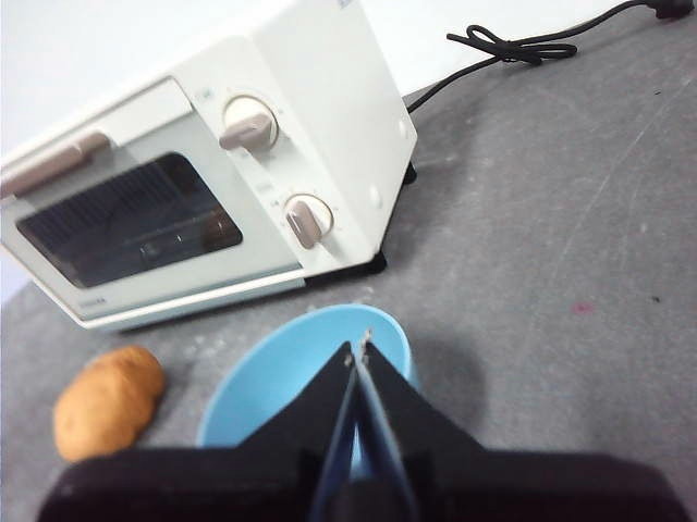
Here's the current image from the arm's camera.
[request] Before I do anything, I need to know how wide the potato is. (in m)
[reply] 0.065
[request] Which is more close to camera, the potato or the blue bowl?
[reply] blue bowl
